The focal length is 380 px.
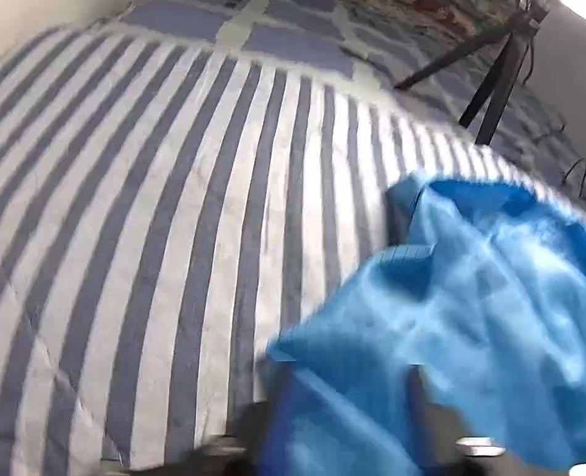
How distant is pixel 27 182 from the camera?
6.18 inches

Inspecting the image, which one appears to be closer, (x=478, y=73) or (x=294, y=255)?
(x=294, y=255)

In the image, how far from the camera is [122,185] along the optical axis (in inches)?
6.94

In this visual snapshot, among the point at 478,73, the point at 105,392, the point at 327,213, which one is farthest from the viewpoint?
the point at 478,73

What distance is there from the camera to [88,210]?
0.160 meters

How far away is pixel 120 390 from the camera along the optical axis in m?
0.115

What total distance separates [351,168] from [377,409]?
6.41 inches

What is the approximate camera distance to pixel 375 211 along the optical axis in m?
0.228

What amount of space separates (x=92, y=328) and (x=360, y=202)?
0.163m

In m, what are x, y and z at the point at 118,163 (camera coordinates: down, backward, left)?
(-0.040, -0.185, 0.092)

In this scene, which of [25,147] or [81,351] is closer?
[81,351]

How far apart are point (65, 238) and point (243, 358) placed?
0.093 meters

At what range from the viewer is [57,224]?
0.149 meters

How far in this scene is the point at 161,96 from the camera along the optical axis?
238mm

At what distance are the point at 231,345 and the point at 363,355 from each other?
5.1cm

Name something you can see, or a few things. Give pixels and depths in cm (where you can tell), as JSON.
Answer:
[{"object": "blue garment", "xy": [475, 357]}, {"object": "striped bedspread", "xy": [99, 258], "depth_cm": 14.6}]

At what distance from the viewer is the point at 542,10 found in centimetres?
31.2

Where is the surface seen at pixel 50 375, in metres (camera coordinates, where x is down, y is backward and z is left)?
(0.044, -0.109, 0.087)
